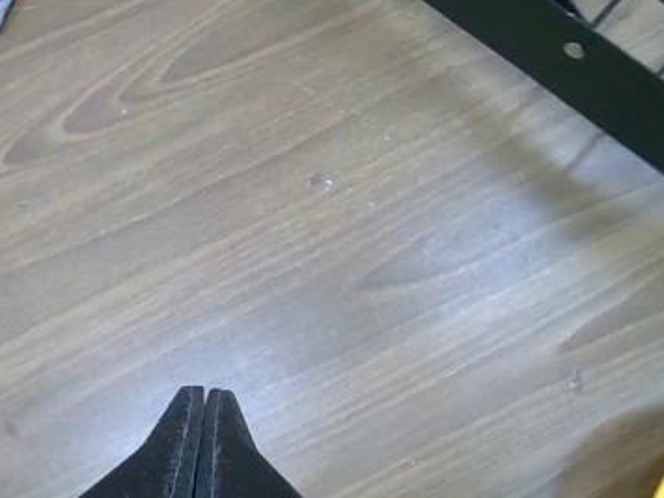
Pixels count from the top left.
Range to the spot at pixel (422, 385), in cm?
The z-distance from the camera to the spot at pixel (422, 385) is 34.1 cm.

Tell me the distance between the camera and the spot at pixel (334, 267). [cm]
The camera is separated from the spot at pixel (334, 267) by 35.6 cm.

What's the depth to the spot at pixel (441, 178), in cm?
Relative to the camera, the spot at pixel (441, 178) sits at a depth of 36.9 cm.

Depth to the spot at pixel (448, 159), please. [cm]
The camera is separated from the spot at pixel (448, 159) by 37.2 cm.

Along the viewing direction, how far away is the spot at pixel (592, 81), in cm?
Measured from the camera, the spot at pixel (592, 81) is 32.2 cm away.

